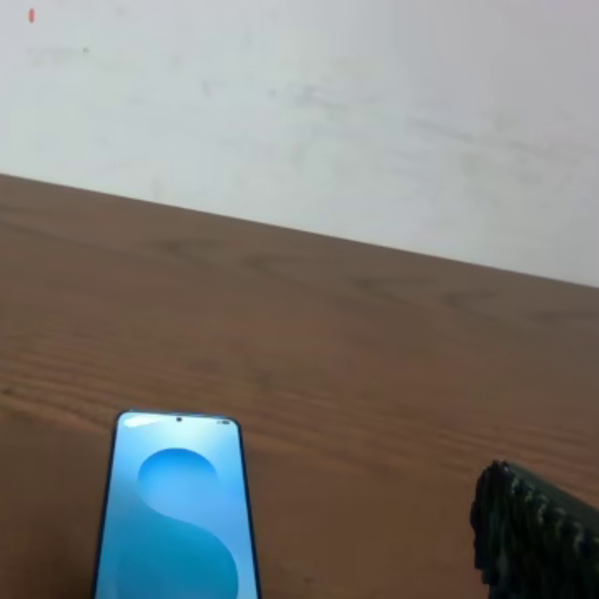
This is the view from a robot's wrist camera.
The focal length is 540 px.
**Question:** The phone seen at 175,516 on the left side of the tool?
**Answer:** yes

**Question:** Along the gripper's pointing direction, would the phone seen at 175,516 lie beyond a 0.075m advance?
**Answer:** yes

